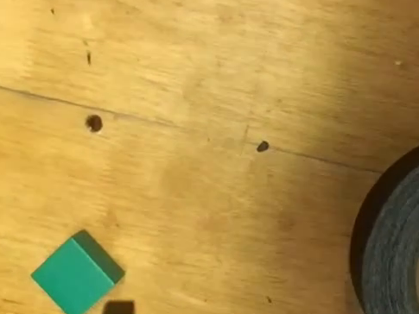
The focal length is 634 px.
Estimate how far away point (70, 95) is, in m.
0.334
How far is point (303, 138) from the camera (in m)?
0.321
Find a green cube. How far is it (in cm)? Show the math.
Pixel: (75, 275)
Edge pixels: (52, 299), (105, 249)
Size in pixels = sqrt((105 - 52)**2 + (299 - 249)**2) = 73 px
Physical size ~ 3.8 cm
Distance = focal length * physical size / size in pixels = 634 * 3.8 / 73 = 33.0 cm
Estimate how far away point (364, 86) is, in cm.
31.3
